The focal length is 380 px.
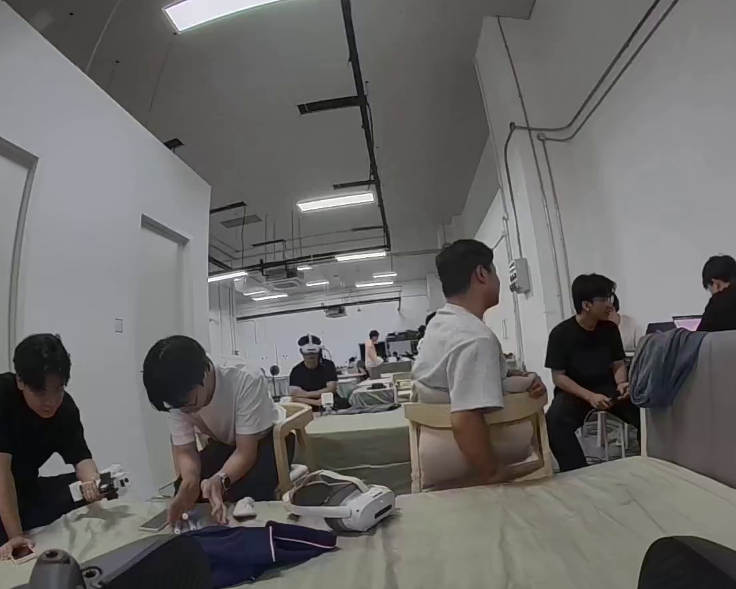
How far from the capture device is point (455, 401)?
1.09 meters

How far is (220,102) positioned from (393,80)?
106.42 inches

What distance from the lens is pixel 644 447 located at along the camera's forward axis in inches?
35.97

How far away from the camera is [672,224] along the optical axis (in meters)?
2.20

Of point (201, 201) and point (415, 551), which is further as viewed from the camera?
point (201, 201)

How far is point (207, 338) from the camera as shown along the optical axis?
386.9 centimetres

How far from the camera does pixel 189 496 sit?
0.94 metres

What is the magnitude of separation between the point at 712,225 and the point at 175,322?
4453 millimetres

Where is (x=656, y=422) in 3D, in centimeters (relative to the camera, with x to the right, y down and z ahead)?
(85.9, 35.5, 85.5)

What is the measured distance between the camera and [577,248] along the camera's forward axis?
11.782ft

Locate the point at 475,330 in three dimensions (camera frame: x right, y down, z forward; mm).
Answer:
(344, 110, 1179)

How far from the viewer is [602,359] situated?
1.87 meters

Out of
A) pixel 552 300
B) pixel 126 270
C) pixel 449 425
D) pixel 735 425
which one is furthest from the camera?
pixel 552 300

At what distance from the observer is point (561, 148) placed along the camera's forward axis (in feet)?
12.47

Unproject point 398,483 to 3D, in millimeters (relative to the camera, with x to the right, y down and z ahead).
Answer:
(153, 1054, 1930)

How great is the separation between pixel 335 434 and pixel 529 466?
1.17 meters

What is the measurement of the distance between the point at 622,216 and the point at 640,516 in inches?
125.84

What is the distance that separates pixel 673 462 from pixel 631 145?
2.95 m

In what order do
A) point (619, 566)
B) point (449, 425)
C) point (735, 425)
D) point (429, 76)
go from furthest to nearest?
point (429, 76), point (449, 425), point (735, 425), point (619, 566)

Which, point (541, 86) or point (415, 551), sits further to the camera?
point (541, 86)

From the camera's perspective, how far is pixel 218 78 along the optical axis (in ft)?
16.05

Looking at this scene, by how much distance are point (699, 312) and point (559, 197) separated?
7.087ft

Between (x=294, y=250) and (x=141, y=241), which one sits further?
(x=294, y=250)
